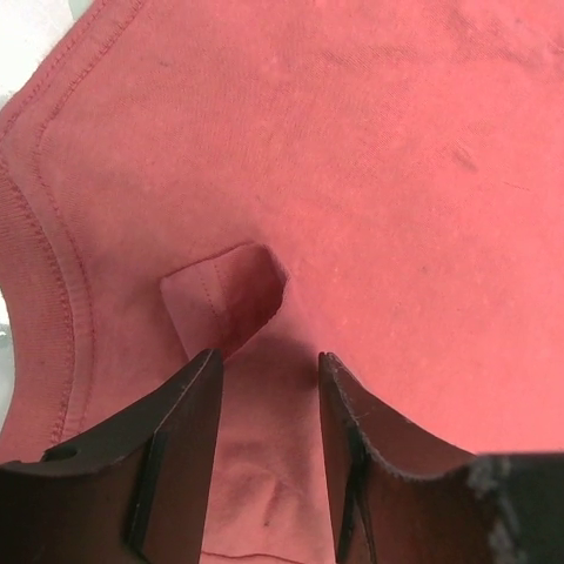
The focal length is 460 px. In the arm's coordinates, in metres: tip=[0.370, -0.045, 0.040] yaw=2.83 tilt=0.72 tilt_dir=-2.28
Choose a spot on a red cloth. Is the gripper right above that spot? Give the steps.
Red cloth: at (444, 163)
Spot straight below the gripper: (253, 343)
Gap right in the image ≈ 0.086 m
Gap up in the image ≈ 0.066 m
Image right, in the arm's axes = (cos(yaw), sin(yaw)) = (cos(2.83), sin(2.83)) = (-0.952, 0.307)
Image up, in the arm's axes = (-sin(yaw), cos(yaw)) = (-0.307, -0.952)
Move = gap right × image right + gap up × image up = 0.086 × (-0.952, 0.307) + 0.066 × (-0.307, -0.952) = (-0.102, -0.036) m
New position = tip + move = (0.370, -0.045) + (-0.102, -0.036) = (0.268, -0.081) m
Distance to move = √((-0.102)² + (-0.036)²) = 0.108 m
Lined up (within 0.02 m)? 0.108 ≥ 0.02, so no
